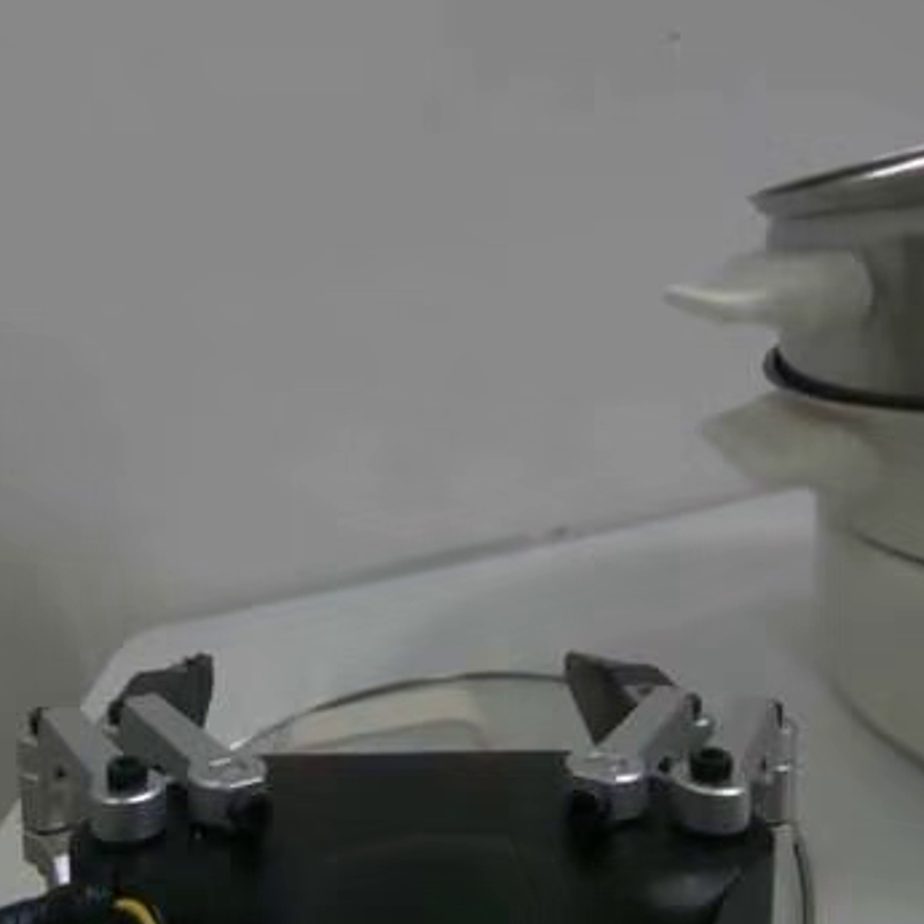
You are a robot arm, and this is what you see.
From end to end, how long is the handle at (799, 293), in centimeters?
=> ~7.3 centimeters
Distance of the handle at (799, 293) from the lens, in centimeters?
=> ~29.6 centimeters
